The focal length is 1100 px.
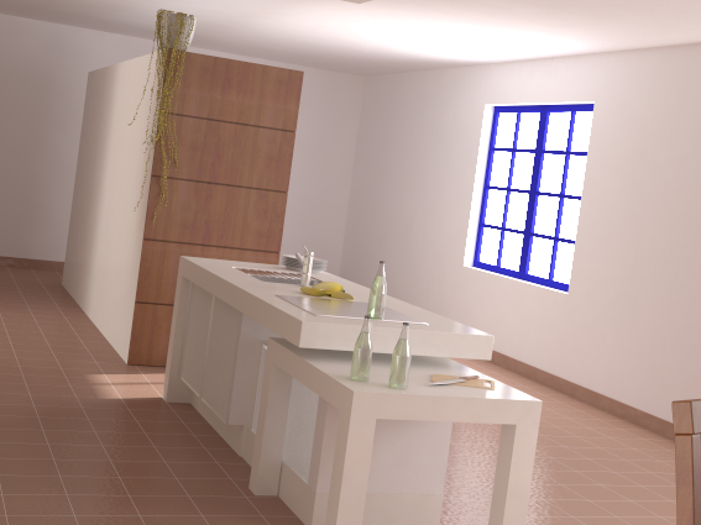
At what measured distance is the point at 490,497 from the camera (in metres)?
5.01

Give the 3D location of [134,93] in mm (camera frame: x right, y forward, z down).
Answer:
(-1533, 7776, -1203)

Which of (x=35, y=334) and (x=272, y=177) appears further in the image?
(x=35, y=334)

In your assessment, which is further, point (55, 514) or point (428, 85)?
point (428, 85)

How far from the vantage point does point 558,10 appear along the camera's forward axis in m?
6.40

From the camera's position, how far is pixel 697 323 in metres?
6.69

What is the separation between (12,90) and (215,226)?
16.1ft

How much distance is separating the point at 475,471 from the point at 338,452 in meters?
1.82

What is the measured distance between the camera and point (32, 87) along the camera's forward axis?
1105 cm

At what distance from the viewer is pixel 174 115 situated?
22.4 feet

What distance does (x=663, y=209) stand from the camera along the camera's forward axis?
710 cm

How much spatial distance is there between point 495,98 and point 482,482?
15.9 feet

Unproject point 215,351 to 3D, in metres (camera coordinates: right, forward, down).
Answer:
(-0.66, 5.39, 0.43)

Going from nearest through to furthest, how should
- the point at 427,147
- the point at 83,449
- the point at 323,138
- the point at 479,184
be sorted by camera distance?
the point at 83,449 < the point at 479,184 < the point at 427,147 < the point at 323,138

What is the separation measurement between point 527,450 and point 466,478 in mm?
1353

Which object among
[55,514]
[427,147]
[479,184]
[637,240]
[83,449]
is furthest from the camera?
[427,147]

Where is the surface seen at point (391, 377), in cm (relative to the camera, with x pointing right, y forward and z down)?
(14, 385, 40)

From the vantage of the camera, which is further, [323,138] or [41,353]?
[323,138]

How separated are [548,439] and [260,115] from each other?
2713 millimetres

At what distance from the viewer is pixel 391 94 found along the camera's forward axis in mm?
11543

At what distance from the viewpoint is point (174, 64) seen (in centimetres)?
679

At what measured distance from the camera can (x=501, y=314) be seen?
8953 mm

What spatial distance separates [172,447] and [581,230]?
154 inches
